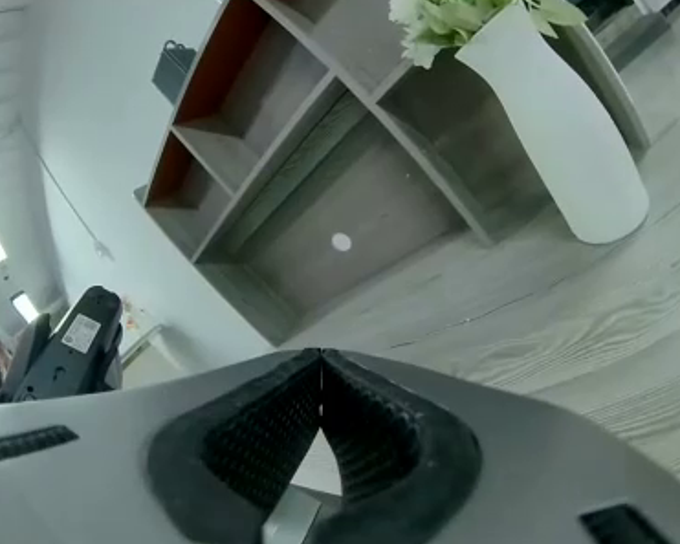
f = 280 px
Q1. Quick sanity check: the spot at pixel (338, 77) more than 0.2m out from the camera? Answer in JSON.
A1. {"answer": true}

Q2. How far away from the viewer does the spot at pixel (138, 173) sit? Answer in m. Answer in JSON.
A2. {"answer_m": 0.797}

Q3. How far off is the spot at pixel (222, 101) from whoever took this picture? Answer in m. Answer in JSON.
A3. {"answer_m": 0.503}

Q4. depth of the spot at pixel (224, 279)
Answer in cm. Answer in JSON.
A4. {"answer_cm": 73.7}

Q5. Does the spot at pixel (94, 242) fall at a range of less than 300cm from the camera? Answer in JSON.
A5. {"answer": true}

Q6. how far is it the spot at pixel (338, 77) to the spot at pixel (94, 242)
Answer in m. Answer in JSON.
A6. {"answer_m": 1.769}

